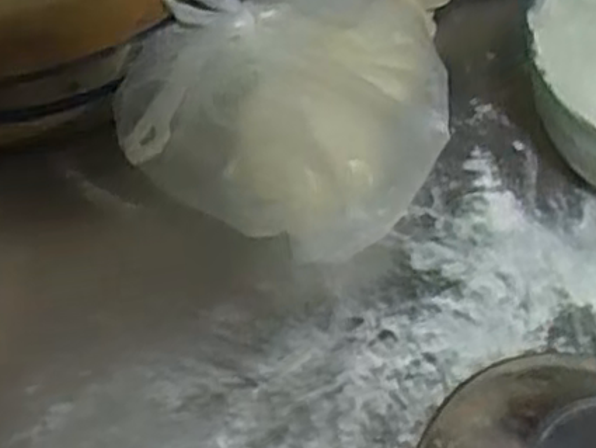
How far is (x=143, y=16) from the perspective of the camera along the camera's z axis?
56.7cm

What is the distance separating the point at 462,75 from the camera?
0.68 metres

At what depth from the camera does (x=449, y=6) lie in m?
0.70

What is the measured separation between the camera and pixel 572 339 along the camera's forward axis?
0.57 metres

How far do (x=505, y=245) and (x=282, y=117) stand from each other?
0.544ft

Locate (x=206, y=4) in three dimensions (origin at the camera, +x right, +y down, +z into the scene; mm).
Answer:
(-56, -134, 561)

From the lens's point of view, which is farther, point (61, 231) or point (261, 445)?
point (61, 231)

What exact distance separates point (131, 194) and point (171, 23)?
0.379ft

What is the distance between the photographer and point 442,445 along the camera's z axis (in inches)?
20.17

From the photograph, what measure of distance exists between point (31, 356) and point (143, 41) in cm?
20.5

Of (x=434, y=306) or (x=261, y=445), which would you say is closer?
(x=261, y=445)

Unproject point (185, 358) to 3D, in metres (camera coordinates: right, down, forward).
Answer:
(-0.067, 0.081, 0.549)

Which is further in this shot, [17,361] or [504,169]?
[504,169]

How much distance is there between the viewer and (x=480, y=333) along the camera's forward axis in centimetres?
57.2

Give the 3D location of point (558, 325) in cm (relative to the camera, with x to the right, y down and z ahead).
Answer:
(15.9, 6.2, 57.8)

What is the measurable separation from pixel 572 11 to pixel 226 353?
31.9 centimetres

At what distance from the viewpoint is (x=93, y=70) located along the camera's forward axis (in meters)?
0.57

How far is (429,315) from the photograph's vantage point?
577mm

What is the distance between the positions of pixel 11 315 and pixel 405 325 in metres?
0.24

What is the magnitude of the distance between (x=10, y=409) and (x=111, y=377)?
6.0 centimetres

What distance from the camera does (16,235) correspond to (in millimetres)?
586
